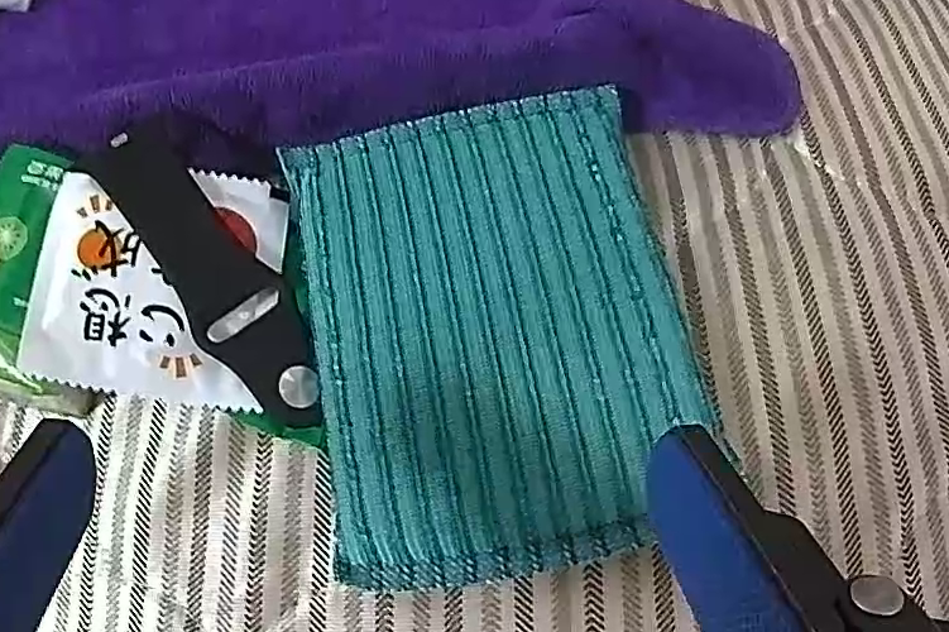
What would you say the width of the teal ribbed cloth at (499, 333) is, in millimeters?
85 mm
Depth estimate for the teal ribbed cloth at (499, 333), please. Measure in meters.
0.175 m
